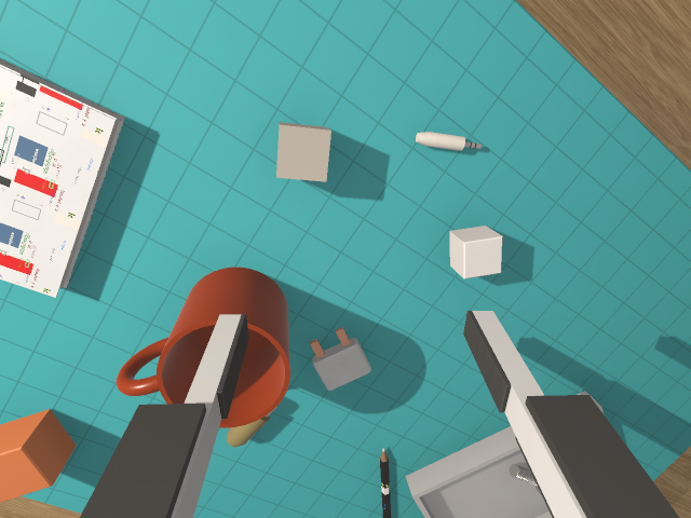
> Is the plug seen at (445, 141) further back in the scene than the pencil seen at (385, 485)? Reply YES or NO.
NO.
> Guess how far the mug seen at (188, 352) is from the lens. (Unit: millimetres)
Roughly 290 millimetres.
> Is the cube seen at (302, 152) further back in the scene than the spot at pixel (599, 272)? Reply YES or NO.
NO.
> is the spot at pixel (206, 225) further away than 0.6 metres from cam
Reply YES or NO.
NO.
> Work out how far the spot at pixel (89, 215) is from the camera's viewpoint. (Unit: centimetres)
Roughly 27 centimetres.
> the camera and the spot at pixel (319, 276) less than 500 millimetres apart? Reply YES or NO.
YES.
